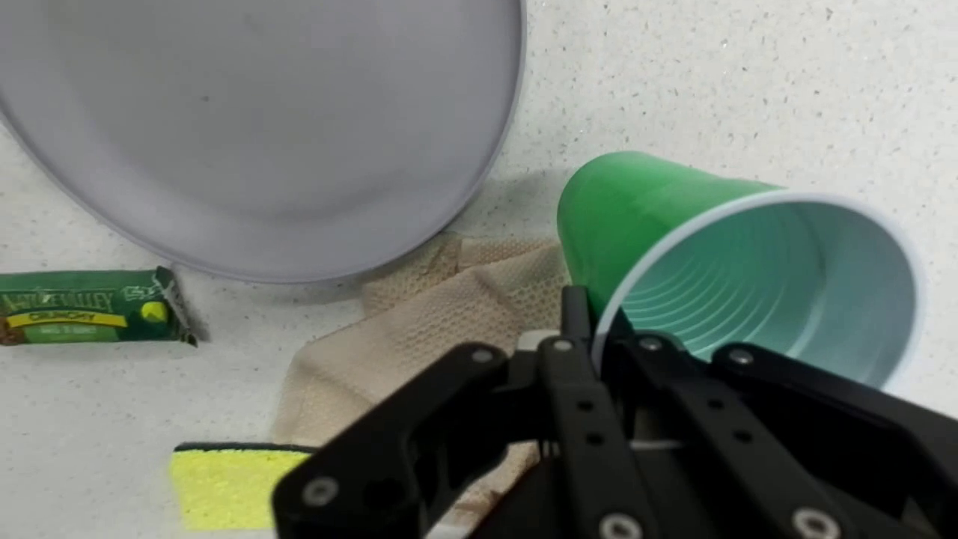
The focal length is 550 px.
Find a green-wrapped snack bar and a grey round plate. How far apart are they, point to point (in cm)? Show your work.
Green-wrapped snack bar: pixel (61, 305), depth ~ 31.8 cm
Grey round plate: pixel (271, 132), depth ~ 29.3 cm
Gap across the image ~ 16.2 cm
Depth gap = 31.8 - 29.3 = 2.5 cm
Distance = sqrt(gap across the image**2 + depth gap**2) = sqrt(16.2**2 + 2.5**2) = 16.4 cm
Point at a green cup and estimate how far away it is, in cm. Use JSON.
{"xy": [730, 260], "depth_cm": 21.6}
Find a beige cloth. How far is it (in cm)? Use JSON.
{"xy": [470, 290], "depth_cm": 32.4}
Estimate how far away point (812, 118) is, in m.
0.30
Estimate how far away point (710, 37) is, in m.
0.28
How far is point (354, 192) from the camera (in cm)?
30.9
